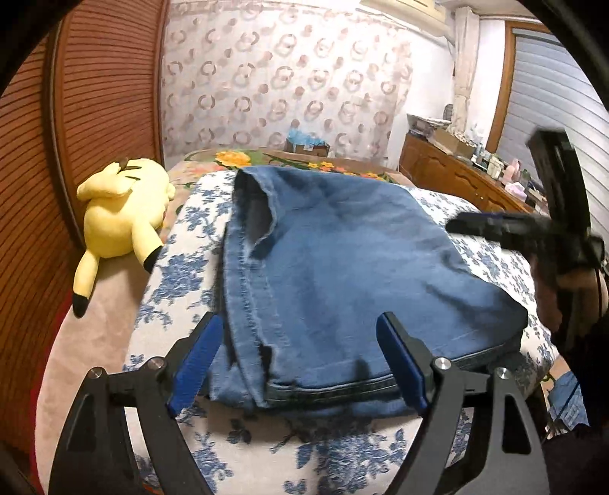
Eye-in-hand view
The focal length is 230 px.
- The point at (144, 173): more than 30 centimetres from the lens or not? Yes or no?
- Yes.
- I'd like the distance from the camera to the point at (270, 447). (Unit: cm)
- 11.1 centimetres.
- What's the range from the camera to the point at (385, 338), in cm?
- Roughly 10.0 centimetres from the viewpoint.
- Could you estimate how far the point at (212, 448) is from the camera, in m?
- The depth is 0.104 metres.
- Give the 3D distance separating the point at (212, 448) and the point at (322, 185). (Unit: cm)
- I get 25.1 centimetres.
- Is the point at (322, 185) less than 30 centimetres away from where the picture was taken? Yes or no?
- Yes.
